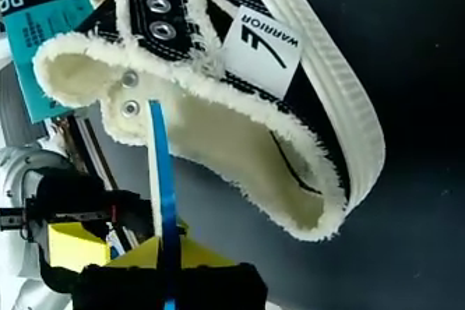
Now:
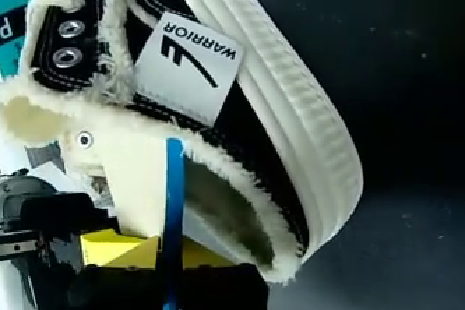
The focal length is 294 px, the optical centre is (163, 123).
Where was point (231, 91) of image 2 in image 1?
[296, 72]
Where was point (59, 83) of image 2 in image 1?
moved
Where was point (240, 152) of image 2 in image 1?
[304, 120]
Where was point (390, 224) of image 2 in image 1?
[402, 194]
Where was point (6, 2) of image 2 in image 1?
out of view
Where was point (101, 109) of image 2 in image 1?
moved
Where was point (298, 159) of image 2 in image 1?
[342, 130]
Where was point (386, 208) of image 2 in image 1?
[399, 180]
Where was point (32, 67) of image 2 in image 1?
moved
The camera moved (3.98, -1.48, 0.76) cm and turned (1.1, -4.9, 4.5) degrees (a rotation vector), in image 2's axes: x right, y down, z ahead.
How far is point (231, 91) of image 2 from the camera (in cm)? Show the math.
In image 1: (296, 72)
Lens distortion: too large to triangulate
Estimated depth ≈ 10.6 cm
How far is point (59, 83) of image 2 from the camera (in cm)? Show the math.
In image 1: it moved, so can't triangulate
Estimated depth ≈ 9.8 cm
